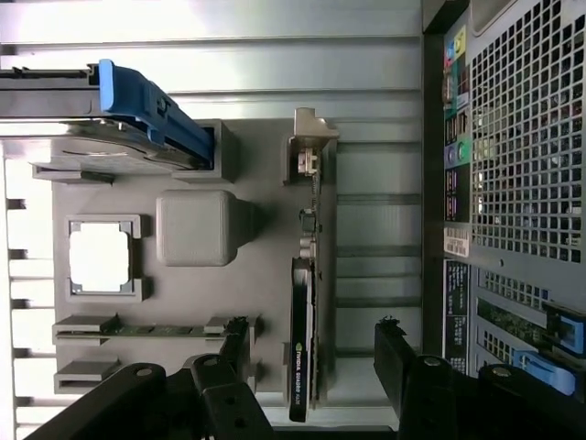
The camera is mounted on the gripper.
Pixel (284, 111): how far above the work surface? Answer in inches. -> 0.0 in.
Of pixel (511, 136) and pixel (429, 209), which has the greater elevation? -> Pixel (511, 136).
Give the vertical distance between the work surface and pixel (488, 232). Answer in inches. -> 2.9 in.
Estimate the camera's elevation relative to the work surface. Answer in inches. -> 10.8 in.
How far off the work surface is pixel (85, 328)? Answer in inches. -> 1.0 in.
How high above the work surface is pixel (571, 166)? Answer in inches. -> 5.3 in.
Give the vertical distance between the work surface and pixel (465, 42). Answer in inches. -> 1.9 in.
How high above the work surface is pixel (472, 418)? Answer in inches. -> 7.3 in.
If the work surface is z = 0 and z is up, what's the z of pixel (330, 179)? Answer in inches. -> 0.0 in.
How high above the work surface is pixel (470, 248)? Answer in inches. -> 2.1 in.
